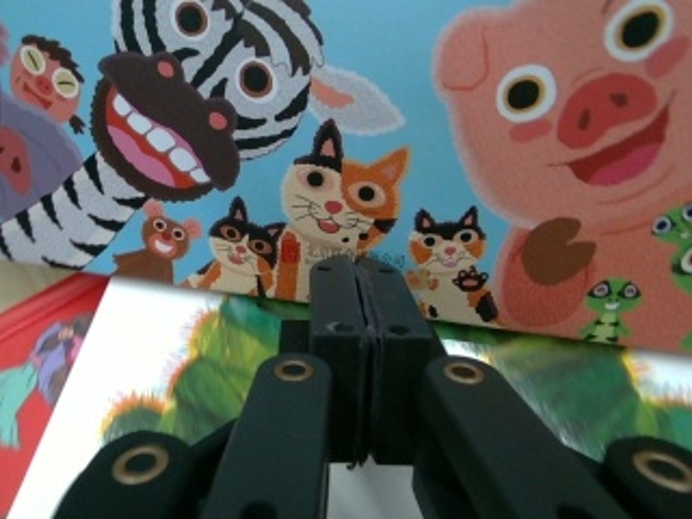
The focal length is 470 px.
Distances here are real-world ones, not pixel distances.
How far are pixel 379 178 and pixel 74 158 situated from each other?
0.06 meters

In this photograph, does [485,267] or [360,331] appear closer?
[360,331]

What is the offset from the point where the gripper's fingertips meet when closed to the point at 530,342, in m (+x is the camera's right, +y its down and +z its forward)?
(0.044, 0.013, 0.001)

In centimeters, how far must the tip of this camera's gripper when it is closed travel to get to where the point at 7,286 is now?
11.6

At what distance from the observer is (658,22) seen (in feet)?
0.25

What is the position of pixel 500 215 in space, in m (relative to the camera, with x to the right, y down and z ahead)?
(0.028, -0.008, 0.087)

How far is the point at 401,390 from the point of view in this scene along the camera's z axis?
0.07 meters

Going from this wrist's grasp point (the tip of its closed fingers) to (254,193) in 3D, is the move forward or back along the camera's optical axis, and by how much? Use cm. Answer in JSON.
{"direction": "back", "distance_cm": 2.2}

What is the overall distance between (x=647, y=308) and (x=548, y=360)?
23mm

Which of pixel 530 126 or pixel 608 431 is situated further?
pixel 608 431

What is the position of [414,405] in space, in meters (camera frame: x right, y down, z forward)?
(0.010, 0.022, 0.071)

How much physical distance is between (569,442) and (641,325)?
0.03 m

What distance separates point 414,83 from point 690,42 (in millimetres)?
40

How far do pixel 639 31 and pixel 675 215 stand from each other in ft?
0.10

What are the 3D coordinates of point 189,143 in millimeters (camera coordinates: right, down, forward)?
(-29, -22, 86)

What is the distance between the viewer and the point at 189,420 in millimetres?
100

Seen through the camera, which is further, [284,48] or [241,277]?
[241,277]

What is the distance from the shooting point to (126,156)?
0.09 metres

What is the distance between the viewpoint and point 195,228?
0.314 feet

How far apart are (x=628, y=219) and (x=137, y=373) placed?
0.344 feet

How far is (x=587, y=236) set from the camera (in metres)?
0.09

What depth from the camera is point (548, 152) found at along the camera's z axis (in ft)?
0.26

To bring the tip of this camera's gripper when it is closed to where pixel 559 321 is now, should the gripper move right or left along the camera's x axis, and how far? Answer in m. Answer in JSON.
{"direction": "right", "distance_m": 0.049}

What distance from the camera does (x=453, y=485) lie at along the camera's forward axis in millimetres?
65

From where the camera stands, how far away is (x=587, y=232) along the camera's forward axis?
8.8 cm
